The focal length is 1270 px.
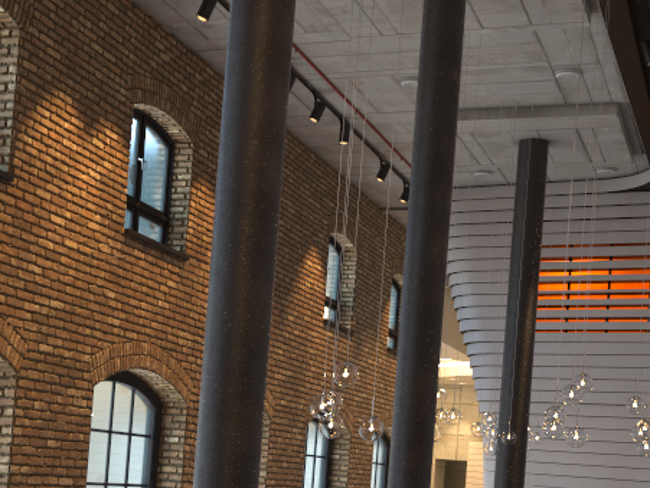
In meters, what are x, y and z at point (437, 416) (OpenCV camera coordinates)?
(1.12, 1.71, 12.70)

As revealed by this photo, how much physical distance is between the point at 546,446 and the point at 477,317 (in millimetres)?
2264

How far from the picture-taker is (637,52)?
44.1 ft

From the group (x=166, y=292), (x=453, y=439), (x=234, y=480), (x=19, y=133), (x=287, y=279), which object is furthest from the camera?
(x=453, y=439)

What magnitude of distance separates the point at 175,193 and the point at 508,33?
394 cm

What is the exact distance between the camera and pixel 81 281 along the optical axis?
39.6 ft

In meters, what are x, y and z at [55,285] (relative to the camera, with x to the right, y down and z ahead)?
(-2.46, 0.37, 11.55)

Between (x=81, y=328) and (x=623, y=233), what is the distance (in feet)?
32.3

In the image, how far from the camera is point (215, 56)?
48.4 ft

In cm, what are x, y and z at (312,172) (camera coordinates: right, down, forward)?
(-20, -101, 1863)

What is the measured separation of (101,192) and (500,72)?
4932mm

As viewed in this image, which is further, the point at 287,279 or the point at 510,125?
the point at 287,279

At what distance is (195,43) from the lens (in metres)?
14.3

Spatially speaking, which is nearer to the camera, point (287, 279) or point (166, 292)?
point (166, 292)

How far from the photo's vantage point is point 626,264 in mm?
19173

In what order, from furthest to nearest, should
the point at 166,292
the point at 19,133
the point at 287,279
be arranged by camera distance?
the point at 287,279 → the point at 166,292 → the point at 19,133

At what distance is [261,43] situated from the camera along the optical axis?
7412 millimetres

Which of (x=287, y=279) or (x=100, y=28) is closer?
(x=100, y=28)

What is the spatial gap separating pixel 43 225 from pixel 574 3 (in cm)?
524

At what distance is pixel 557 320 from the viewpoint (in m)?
20.9

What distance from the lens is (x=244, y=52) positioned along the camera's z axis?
742cm

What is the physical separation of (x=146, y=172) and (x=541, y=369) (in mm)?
8007

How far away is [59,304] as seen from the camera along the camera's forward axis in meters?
11.6
